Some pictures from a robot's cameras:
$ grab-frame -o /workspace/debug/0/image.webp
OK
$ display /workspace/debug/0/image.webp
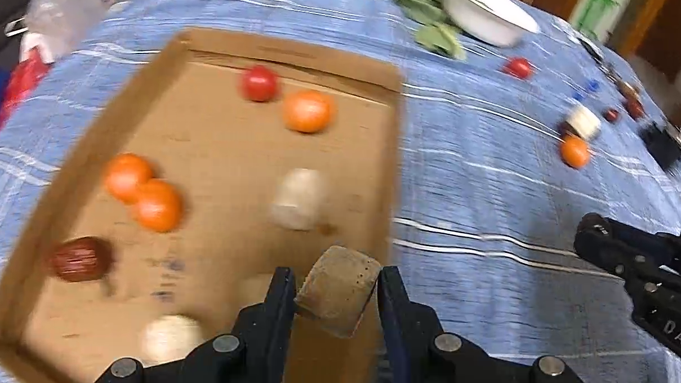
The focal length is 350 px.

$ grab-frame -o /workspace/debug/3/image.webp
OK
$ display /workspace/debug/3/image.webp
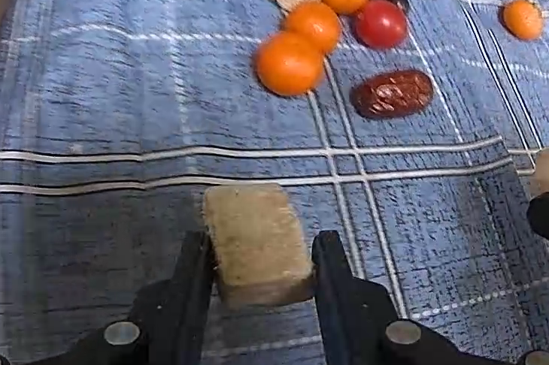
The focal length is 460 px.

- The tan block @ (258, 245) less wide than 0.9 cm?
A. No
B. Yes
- A
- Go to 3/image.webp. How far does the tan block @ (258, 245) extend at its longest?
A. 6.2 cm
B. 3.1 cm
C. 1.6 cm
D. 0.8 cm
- B
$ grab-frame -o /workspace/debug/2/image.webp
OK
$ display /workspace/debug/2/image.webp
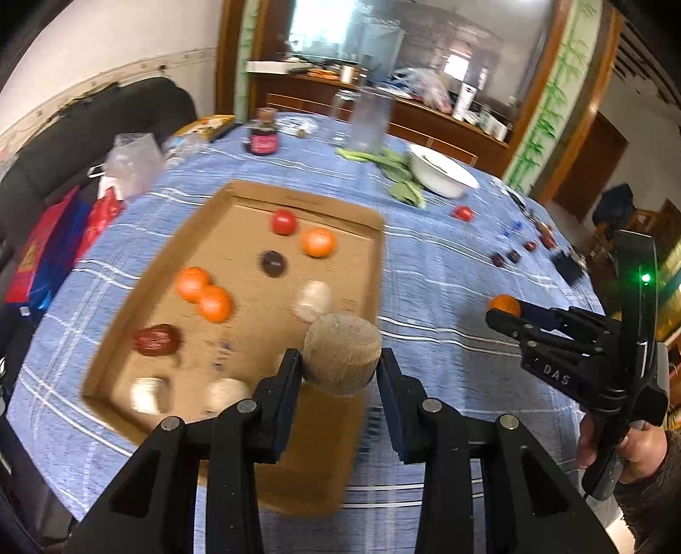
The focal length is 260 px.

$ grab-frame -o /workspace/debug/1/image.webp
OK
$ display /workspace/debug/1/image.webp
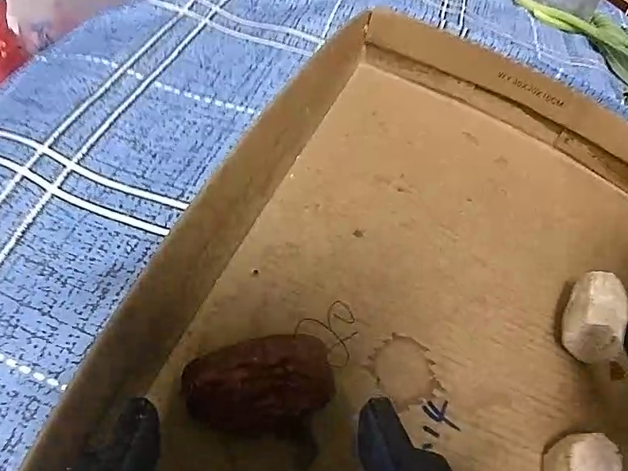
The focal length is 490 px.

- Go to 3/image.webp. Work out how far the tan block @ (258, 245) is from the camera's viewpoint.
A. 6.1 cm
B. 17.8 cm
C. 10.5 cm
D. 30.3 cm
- C
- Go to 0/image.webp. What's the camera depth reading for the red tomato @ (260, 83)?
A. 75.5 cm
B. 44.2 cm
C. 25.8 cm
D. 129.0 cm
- C
